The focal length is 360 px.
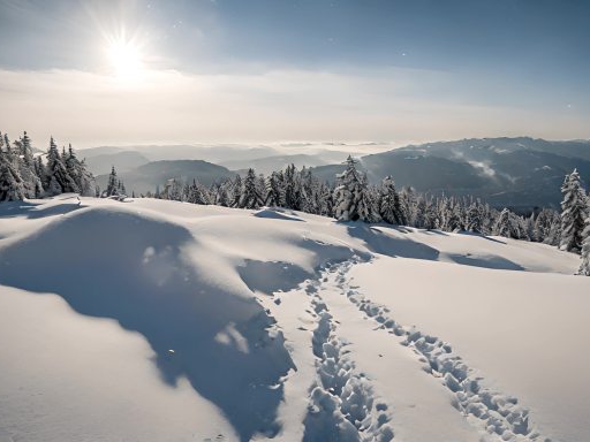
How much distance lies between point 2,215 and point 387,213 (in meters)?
48.0

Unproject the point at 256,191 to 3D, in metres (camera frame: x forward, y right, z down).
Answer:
(66.62, -6.98, -5.40)

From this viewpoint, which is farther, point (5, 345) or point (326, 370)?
point (326, 370)

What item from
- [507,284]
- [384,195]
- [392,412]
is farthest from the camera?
[384,195]

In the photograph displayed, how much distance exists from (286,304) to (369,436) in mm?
6898

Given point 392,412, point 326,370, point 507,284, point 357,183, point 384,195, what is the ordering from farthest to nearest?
point 384,195
point 357,183
point 507,284
point 326,370
point 392,412

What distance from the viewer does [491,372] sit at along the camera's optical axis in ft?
25.4

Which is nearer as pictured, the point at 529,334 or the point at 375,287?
the point at 529,334

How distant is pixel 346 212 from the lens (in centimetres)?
4827

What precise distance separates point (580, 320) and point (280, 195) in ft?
202

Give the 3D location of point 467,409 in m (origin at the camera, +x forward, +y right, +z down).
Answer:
(6.95, 3.40, 3.71)

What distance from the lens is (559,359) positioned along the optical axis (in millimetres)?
7767

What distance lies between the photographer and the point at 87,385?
6724mm

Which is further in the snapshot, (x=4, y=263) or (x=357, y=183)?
(x=357, y=183)

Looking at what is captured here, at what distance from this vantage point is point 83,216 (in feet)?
49.3

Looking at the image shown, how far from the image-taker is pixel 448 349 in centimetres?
908

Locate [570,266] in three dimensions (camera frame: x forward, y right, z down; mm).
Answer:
(33291, 26420, 4357)

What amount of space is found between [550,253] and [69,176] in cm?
6874

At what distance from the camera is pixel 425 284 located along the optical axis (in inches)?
588

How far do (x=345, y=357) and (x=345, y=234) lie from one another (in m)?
27.5

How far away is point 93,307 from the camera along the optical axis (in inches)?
393

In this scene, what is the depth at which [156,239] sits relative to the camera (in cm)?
1455

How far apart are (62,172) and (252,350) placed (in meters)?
61.4
